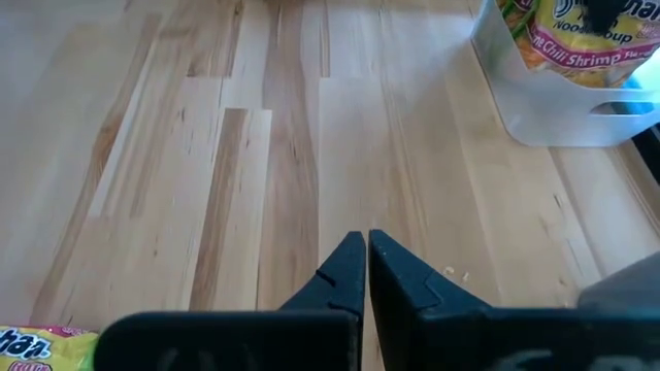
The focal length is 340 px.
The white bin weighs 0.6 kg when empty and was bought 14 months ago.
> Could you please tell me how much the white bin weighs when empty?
0.6 kg
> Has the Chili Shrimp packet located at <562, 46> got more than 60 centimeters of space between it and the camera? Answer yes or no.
No
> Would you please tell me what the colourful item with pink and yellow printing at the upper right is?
It is a packet of chili shrimp flavoured noodle soup.
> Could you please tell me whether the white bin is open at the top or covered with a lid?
The white bin is open at the top.
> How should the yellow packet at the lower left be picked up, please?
Gently, without crushing its contents.
